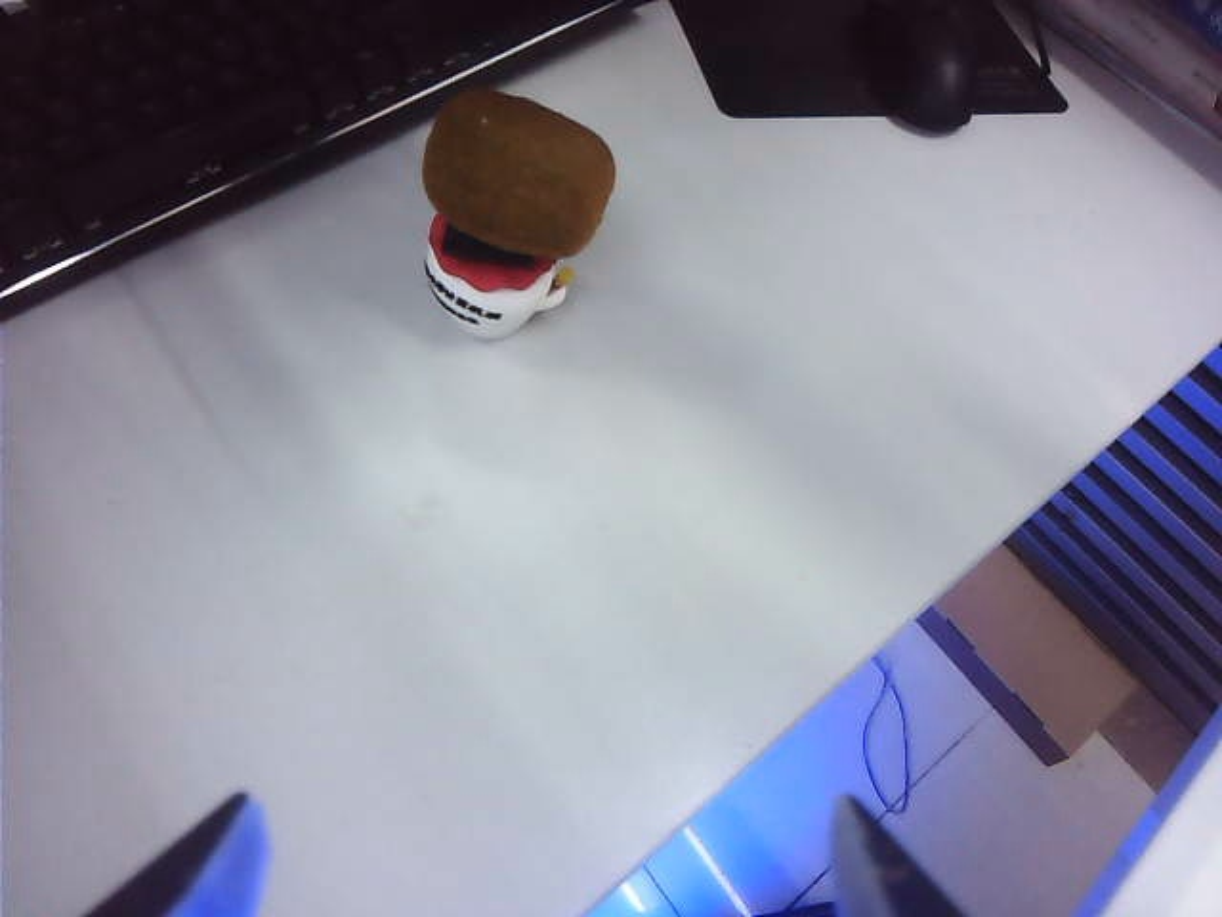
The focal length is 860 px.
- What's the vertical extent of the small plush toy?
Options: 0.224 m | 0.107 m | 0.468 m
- 0.107 m
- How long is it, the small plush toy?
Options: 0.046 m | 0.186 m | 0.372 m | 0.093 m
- 0.093 m
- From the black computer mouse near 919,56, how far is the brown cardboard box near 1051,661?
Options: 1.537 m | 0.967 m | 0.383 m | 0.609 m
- 0.967 m
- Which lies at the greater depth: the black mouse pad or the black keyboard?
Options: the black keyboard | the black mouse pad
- the black mouse pad
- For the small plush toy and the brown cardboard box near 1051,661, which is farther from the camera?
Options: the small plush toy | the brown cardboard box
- the brown cardboard box
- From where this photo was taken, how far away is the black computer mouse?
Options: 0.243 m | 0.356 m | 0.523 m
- 0.523 m
